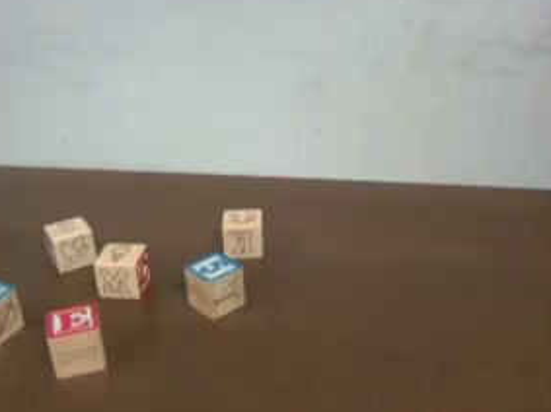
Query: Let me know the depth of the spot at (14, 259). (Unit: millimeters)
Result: 510 millimeters
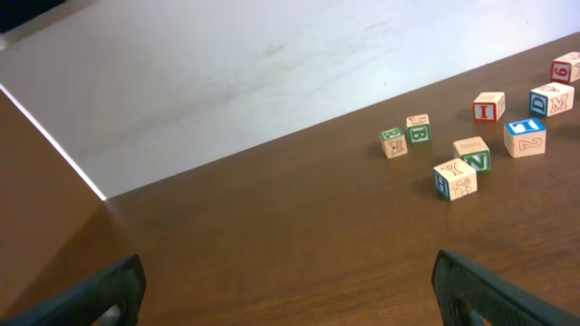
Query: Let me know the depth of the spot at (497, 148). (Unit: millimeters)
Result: 363 millimeters
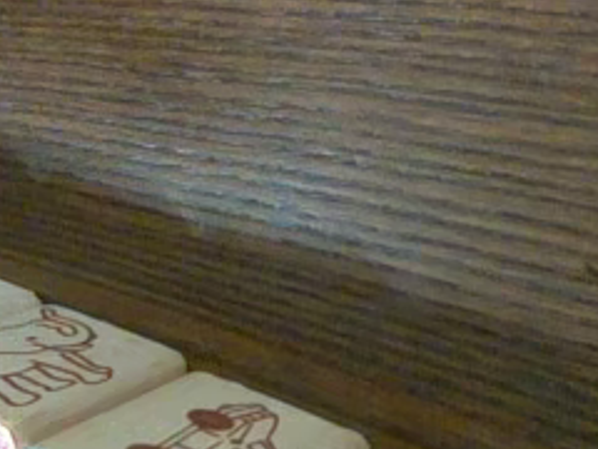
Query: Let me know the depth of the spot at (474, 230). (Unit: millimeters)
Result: 92 millimeters
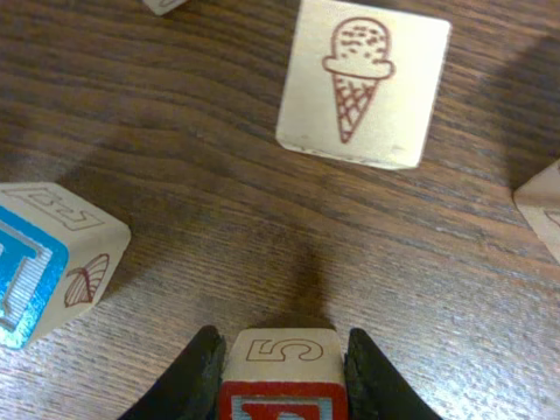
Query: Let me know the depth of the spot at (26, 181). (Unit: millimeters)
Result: 118 millimeters
